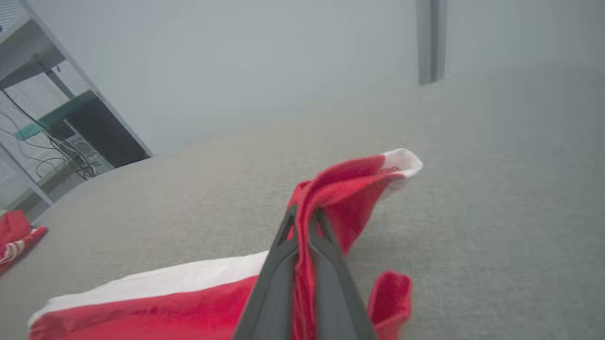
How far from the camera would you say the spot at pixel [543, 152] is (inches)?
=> 7.5 inches or so.
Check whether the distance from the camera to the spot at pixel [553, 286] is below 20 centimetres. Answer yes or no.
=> Yes.
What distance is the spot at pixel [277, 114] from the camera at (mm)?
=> That's 731 millimetres.
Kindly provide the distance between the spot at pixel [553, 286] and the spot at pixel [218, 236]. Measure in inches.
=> Just about 9.9 inches.
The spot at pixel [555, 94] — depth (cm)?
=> I'd say 24.7 centimetres.
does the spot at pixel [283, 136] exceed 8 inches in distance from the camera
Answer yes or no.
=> Yes.
